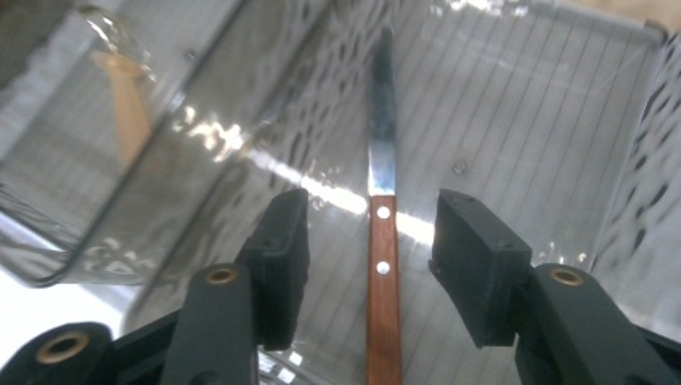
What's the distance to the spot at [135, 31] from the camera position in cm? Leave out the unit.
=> 23.8
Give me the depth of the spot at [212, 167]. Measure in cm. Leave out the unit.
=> 16.7
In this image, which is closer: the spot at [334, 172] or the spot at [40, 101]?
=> spot at [334, 172]
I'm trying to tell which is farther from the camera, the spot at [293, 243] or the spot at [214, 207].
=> spot at [214, 207]
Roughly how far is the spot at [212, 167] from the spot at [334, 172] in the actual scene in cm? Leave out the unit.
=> 6.4
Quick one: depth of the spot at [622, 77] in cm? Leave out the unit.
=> 19.0
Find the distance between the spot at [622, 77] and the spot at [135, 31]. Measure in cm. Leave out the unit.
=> 30.3
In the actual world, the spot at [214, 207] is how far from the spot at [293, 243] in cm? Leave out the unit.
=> 5.6
